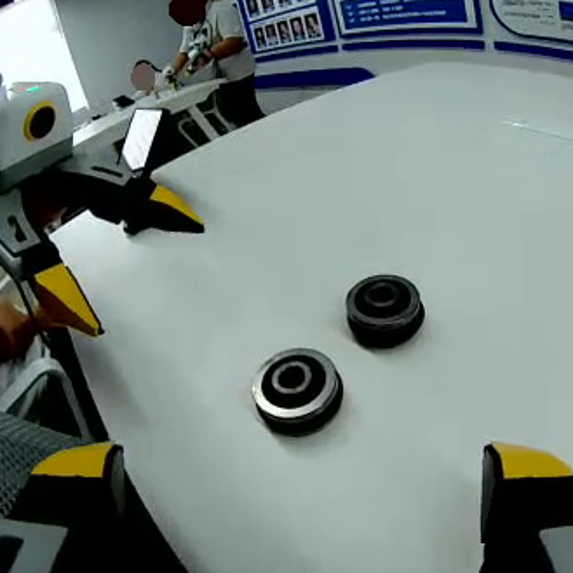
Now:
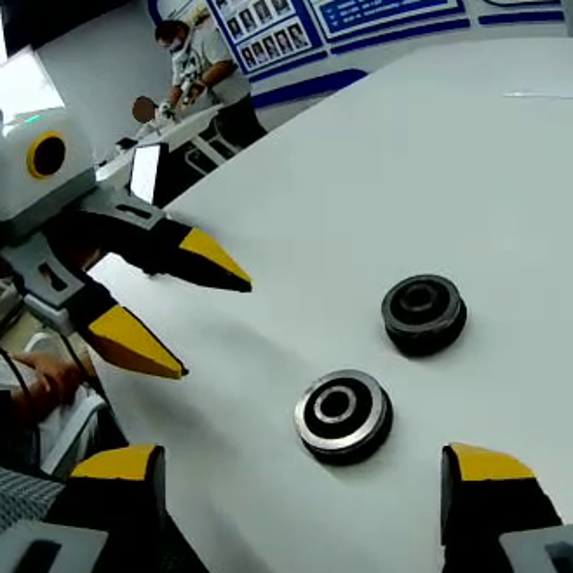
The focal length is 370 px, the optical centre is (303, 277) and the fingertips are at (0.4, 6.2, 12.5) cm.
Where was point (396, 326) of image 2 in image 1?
[357, 317]
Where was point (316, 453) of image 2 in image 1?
[267, 419]
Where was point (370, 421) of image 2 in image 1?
[321, 397]
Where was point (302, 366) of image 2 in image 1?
[263, 339]
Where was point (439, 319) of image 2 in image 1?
[398, 316]
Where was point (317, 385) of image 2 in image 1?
[277, 358]
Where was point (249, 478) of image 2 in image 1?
[200, 433]
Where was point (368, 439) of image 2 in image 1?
[317, 413]
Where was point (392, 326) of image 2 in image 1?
[354, 316]
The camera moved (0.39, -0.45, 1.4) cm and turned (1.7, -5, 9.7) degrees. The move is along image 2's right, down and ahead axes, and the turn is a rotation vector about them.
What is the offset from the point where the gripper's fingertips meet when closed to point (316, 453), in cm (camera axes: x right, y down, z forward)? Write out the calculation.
In image 1: (267, 419)
Lens distortion: too large to triangulate
Depth by eye ≈ 15.3 cm
Right of the camera ≈ 0.6 cm
Down from the camera ≈ 8.0 cm
Offset = (right, down, depth) - fingertips = (0.6, 8.0, 15.3) - (0.4, 6.2, 12.5) = (0.2, 1.8, 2.8) cm
Would the fingertips close on that exact spot? no
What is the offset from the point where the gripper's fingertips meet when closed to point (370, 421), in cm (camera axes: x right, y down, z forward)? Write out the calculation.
In image 1: (321, 397)
Lens distortion: too large to triangulate
Depth by eye ≈ 14.3 cm
Right of the camera ≈ 2.8 cm
Down from the camera ≈ 6.0 cm
Offset = (right, down, depth) - fingertips = (2.8, 6.0, 14.3) - (0.4, 6.2, 12.5) = (2.4, -0.2, 1.8) cm
Would the fingertips close on that exact spot? no
